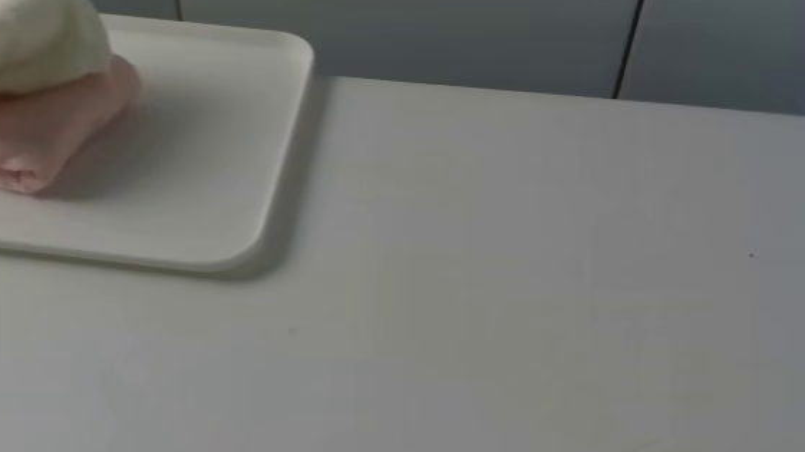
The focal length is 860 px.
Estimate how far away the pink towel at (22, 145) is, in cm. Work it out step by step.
Actual size ≈ 5.9 cm
Edges: (9, 97), (35, 193)
Apparent size = √((35 − 9)² + (193 − 97)²) = 99 px
Distance = focal length × actual size ÷ apparent size = 860 × 5.9 ÷ 99 = 51.3 cm
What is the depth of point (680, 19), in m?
0.623
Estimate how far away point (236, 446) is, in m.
0.432
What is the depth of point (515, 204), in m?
0.556
